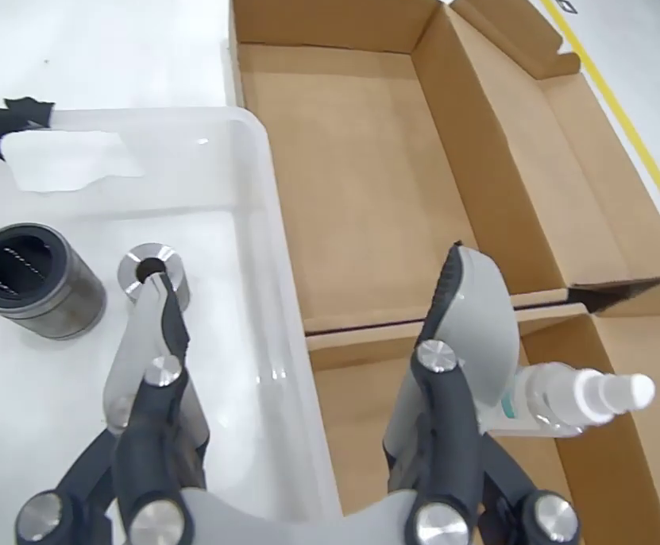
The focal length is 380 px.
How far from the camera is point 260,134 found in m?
0.223

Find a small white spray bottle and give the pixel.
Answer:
[560, 399]

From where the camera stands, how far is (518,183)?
31.1 centimetres

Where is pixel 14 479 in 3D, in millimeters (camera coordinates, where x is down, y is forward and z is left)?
(124, 210, 190)

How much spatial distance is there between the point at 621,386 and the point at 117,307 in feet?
0.982

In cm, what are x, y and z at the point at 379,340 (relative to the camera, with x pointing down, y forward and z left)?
(4.1, 22.7, -2.7)

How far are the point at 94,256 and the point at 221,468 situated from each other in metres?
0.174

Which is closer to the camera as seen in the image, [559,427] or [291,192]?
[559,427]

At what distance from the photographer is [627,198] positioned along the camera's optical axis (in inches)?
17.42

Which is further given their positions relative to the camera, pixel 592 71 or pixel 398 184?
pixel 592 71

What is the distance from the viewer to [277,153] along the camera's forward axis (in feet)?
1.110

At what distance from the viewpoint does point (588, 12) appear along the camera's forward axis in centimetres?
210.5

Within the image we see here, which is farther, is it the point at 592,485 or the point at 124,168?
the point at 592,485

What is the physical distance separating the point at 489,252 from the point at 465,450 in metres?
0.298

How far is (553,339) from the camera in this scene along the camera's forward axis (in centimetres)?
30.1

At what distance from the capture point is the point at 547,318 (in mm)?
265

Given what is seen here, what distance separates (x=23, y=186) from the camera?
22.9 centimetres

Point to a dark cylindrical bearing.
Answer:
(36, 283)

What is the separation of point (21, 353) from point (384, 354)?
242 mm
